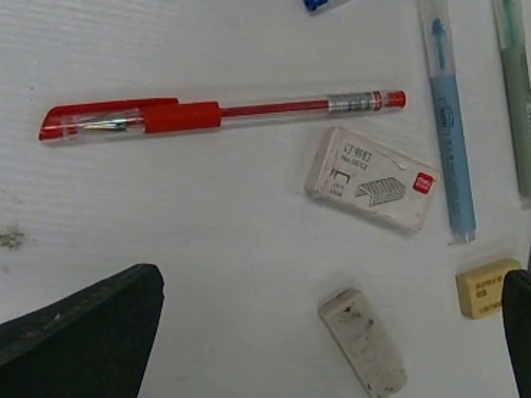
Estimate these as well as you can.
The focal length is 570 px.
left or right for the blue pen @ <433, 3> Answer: right
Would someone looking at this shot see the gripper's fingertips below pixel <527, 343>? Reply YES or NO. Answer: NO.
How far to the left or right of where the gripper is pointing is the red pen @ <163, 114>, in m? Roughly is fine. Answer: 0.07 left
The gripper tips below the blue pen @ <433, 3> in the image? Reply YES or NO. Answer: YES.
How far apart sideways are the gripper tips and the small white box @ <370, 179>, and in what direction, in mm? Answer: 14 right
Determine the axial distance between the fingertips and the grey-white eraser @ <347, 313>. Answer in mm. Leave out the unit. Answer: 45
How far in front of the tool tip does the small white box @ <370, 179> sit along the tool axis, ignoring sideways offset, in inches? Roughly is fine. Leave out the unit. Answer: 3
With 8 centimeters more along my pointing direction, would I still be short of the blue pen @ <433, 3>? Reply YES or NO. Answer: YES.
